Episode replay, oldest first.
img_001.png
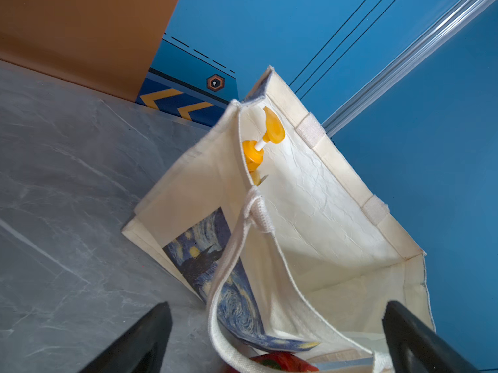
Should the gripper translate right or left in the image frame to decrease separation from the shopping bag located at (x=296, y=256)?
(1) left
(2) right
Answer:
2
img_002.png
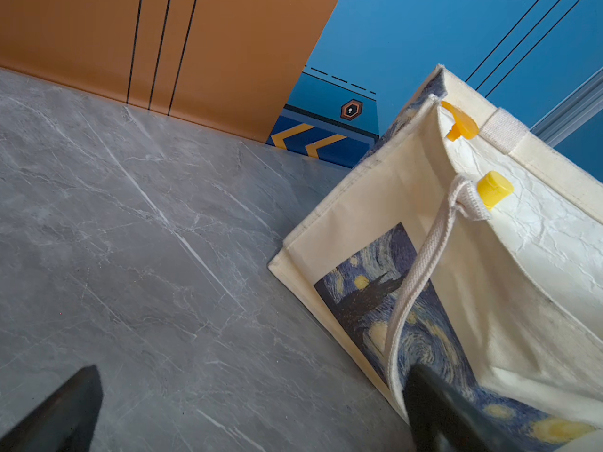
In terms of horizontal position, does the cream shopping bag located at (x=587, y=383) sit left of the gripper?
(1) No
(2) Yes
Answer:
1
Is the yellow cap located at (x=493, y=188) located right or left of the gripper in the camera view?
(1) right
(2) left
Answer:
1
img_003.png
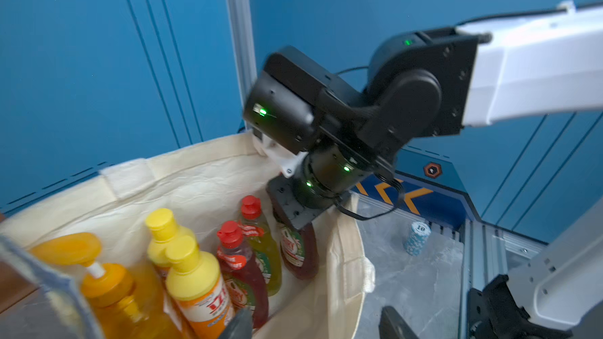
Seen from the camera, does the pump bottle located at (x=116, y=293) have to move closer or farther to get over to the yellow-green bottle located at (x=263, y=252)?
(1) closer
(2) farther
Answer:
2
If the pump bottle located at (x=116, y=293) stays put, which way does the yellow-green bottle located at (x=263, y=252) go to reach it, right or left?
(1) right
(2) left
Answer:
2
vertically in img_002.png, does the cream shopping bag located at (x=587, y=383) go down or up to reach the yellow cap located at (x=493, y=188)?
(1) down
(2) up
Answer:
2
